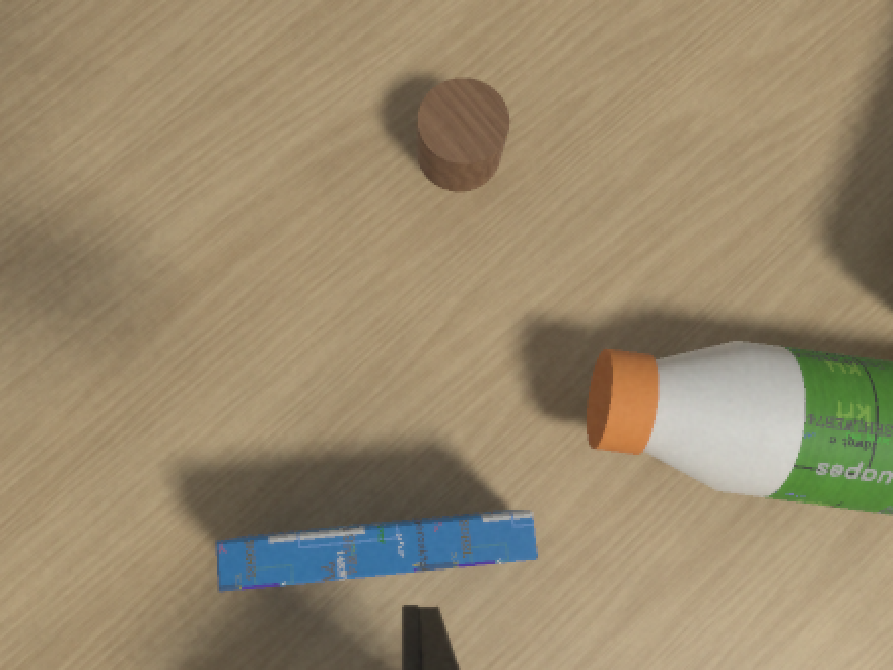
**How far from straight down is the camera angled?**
13°

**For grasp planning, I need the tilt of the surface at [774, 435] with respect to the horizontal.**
19°

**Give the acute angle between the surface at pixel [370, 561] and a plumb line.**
90°

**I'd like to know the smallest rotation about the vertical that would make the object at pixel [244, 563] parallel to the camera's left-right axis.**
6°

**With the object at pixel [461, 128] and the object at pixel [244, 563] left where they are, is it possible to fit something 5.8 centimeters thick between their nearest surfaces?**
yes

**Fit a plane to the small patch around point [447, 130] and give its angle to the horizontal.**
0°

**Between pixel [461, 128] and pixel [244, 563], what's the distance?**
14.6 centimeters

